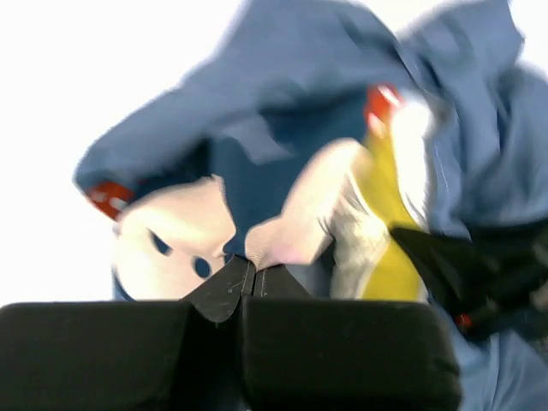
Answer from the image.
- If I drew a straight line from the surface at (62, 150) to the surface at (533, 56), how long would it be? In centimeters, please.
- 51.1 centimeters
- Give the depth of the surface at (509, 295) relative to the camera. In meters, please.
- 0.216 meters
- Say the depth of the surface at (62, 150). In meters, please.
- 0.274 meters
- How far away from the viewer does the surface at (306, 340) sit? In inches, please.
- 1.2 inches
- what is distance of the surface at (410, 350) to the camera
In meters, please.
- 0.031 meters
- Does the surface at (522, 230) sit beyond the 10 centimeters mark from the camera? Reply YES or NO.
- YES
